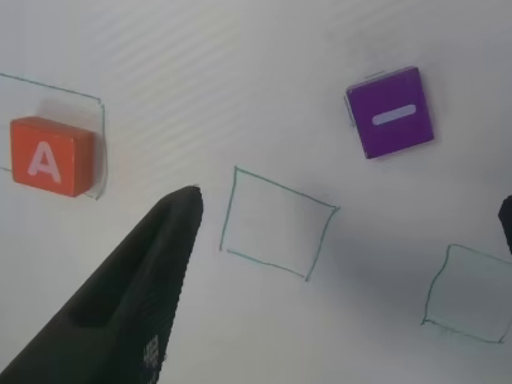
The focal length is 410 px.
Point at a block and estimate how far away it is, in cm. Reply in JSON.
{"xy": [51, 144], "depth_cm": 18.1}
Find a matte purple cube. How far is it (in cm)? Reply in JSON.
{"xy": [387, 99], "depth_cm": 16.3}
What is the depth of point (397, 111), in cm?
16.5
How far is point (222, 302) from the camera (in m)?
0.225
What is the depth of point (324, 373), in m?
0.239
